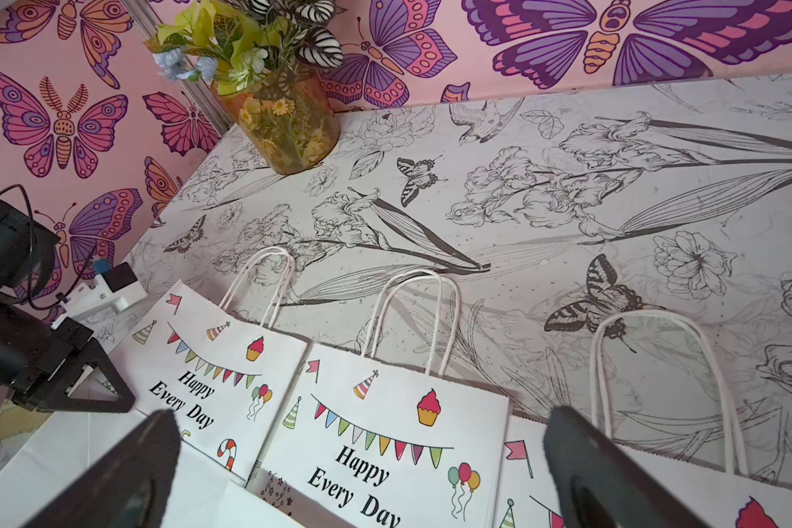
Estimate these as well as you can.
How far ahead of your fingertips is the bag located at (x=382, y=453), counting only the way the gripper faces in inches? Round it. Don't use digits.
six inches
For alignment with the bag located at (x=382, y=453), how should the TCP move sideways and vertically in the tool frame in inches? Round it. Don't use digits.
one inch right, then nine inches down
